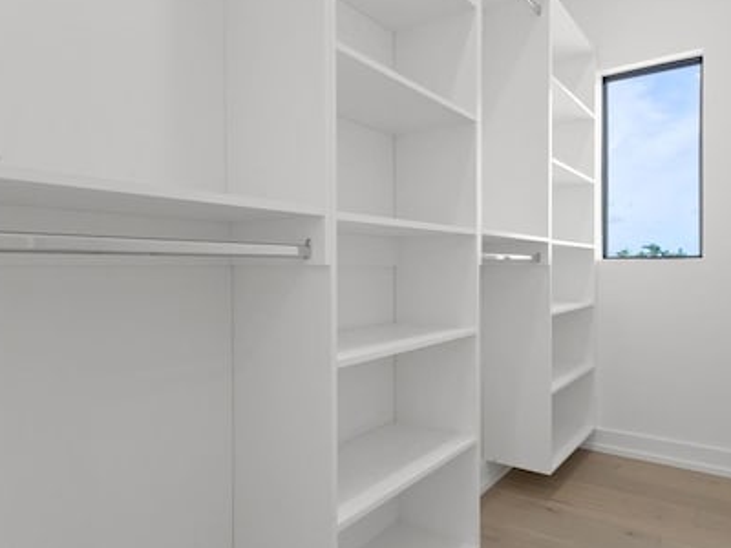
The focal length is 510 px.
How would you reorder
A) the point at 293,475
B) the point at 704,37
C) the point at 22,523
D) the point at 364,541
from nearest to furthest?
the point at 22,523 < the point at 293,475 < the point at 364,541 < the point at 704,37

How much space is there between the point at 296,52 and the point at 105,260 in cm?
62

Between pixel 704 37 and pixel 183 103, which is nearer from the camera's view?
pixel 183 103

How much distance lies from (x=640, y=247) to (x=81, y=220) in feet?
9.10

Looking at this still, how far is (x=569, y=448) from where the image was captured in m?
2.51

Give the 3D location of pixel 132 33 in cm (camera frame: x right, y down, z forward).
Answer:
(-50, -52, 118)

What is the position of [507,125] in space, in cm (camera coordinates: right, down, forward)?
(67, -69, 235)

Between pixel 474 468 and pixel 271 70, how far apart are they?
1.34 m

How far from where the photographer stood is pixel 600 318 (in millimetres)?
2875

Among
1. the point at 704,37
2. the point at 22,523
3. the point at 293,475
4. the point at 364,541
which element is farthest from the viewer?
the point at 704,37

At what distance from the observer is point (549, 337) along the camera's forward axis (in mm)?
2248

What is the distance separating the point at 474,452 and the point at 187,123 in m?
1.30

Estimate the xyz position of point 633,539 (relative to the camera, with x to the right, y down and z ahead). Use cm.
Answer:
(106, 105, 193)

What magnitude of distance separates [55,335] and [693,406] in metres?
2.85

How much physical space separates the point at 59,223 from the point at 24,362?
0.89ft

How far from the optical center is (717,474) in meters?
2.49

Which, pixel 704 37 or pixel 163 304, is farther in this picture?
pixel 704 37

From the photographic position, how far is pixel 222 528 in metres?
1.36

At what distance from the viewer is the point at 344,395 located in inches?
66.2

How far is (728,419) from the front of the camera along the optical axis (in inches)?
97.6

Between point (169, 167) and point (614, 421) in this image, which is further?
point (614, 421)

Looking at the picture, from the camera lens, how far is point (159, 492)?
1.24 meters

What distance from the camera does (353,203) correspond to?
172 cm
